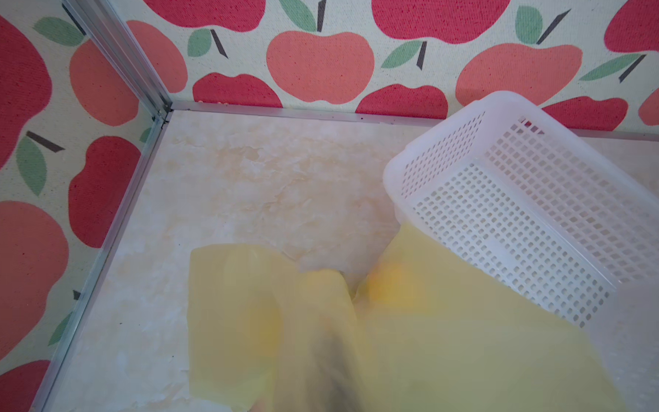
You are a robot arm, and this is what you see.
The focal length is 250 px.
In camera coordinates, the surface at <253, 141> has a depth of 456 mm.
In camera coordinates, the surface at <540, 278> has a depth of 362 mm.
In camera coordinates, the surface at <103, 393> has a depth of 297 mm.
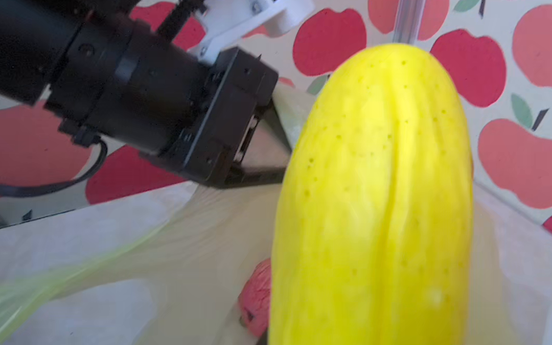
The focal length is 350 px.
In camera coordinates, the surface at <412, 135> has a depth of 64 mm.
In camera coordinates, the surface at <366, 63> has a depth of 74 mm.
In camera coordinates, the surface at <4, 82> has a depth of 172 mm.
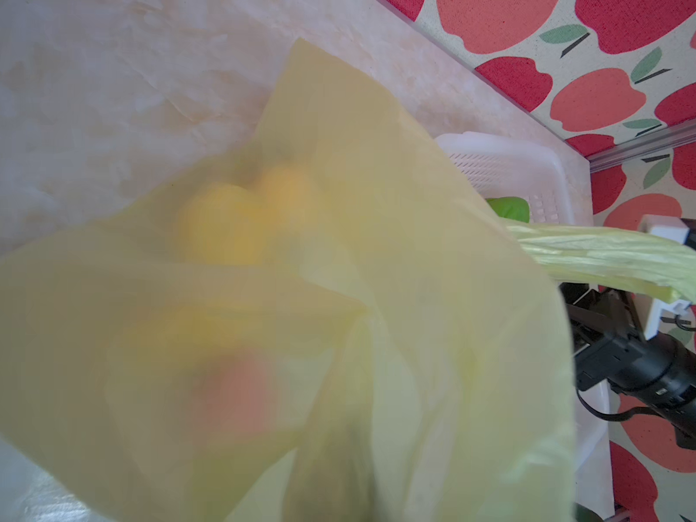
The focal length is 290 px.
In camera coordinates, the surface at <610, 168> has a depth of 746 mm.
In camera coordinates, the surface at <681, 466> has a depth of 579 mm.
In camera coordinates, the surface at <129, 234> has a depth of 226 mm.
